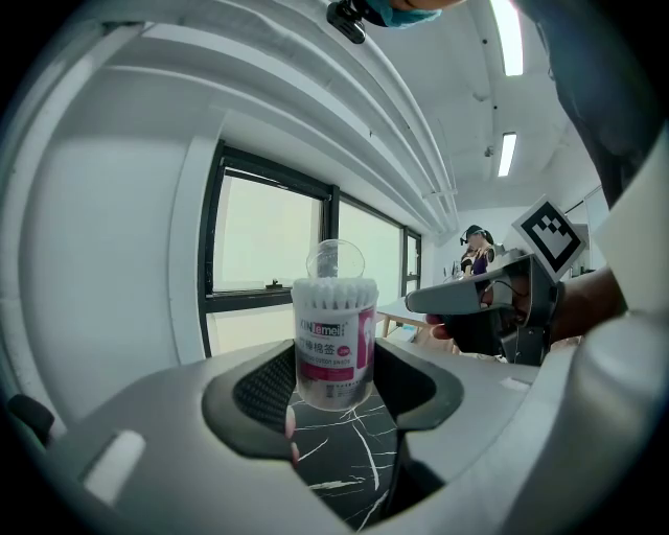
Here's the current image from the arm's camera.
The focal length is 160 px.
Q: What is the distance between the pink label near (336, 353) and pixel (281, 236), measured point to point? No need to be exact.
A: About 1068 mm.
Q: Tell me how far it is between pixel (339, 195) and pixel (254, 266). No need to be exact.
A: Roughly 904 mm.
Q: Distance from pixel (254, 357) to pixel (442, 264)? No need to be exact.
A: ~4014 mm
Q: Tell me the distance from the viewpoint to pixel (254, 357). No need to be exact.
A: I'd estimate 76 mm.
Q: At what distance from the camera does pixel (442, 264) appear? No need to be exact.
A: Maybe 3177 mm.
